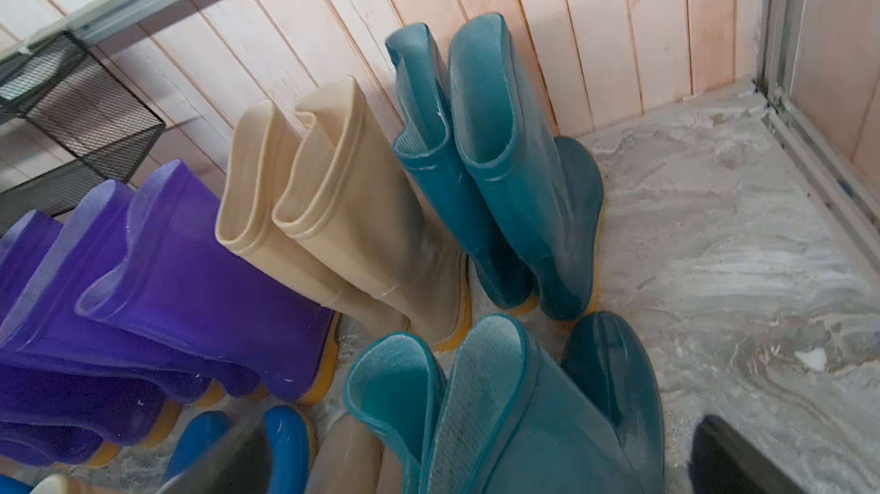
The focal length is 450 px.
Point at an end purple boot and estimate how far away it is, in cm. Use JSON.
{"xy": [183, 291], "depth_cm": 38.1}
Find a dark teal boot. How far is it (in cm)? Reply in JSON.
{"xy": [537, 174], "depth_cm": 31.2}
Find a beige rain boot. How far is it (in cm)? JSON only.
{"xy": [346, 208], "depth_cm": 34.1}
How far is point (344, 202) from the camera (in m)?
0.340
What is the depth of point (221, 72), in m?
0.581
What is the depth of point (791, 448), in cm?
34.6
